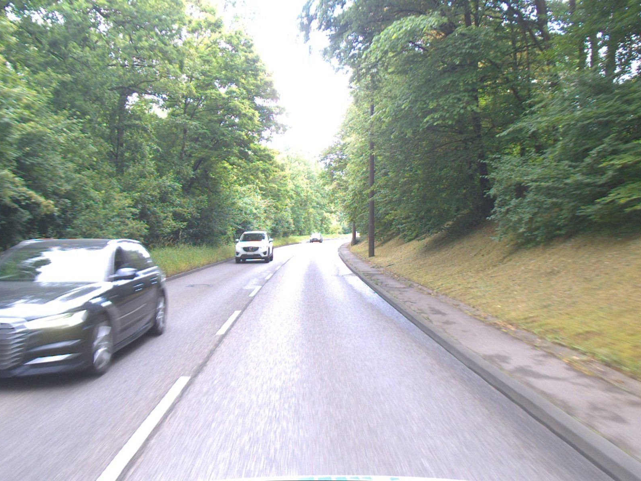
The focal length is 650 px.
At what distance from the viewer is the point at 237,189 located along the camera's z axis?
5234cm

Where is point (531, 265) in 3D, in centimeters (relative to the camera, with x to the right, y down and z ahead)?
(482, 54, 1483)

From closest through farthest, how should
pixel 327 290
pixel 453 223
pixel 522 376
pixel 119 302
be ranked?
pixel 522 376 → pixel 119 302 → pixel 327 290 → pixel 453 223

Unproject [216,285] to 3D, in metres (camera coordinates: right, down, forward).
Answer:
(-3.11, 1.29, 19.28)

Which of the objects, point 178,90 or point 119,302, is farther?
point 178,90

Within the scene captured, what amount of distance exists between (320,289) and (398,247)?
17.2 m

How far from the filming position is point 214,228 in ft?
130

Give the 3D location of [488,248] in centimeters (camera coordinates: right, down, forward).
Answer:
(510, 23, 1964)

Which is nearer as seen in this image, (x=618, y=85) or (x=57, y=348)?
(x=57, y=348)

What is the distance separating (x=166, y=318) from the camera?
10.4 meters

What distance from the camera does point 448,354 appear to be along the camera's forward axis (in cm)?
853

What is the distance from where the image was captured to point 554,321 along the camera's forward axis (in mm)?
9270

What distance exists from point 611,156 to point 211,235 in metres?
29.3

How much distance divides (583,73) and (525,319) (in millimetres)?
6460

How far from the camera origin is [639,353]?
6855 millimetres

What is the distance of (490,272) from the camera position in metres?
16.0

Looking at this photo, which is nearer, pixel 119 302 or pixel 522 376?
pixel 522 376

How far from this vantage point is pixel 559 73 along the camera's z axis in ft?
44.9

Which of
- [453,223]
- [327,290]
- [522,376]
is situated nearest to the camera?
[522,376]

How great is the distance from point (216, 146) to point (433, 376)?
3464cm

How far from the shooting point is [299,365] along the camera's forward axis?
7727 millimetres

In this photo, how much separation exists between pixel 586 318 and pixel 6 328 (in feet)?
24.4

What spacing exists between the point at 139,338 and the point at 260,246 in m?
27.1
